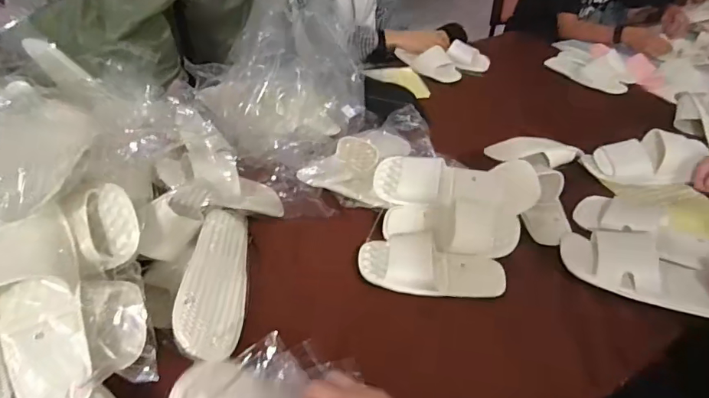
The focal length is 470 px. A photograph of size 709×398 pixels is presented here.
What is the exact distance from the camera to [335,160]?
3.166ft

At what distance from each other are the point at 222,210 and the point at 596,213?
67.3 centimetres

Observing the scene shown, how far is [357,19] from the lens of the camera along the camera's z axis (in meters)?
1.461

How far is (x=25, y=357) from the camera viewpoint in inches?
19.72

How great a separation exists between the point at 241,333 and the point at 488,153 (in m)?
0.600

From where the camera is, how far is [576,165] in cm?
96.2

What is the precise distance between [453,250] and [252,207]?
1.161ft

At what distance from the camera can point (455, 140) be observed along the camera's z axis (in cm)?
109.0

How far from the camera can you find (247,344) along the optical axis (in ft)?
2.114

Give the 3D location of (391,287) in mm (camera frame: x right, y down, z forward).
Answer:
(58, 138, 729)

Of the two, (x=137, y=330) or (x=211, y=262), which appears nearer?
(x=137, y=330)

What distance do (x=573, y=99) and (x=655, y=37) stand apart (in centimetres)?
62.7

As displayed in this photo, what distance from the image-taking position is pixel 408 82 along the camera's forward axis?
1256mm

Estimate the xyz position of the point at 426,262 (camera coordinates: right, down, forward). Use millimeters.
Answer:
(114, 101, 739)

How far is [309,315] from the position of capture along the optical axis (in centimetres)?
71.8

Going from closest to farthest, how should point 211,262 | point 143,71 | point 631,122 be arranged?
point 211,262 → point 631,122 → point 143,71

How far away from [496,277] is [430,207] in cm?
16.0

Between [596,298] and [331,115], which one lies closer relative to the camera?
[596,298]

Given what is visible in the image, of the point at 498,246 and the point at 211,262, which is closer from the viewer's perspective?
the point at 211,262

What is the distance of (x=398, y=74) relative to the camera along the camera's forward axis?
127.9cm

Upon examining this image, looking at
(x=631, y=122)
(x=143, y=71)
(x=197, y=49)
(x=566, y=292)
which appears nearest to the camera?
(x=566, y=292)

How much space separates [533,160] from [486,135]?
0.182 metres

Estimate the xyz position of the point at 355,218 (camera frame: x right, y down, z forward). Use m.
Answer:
(0.002, 0.035, 0.847)
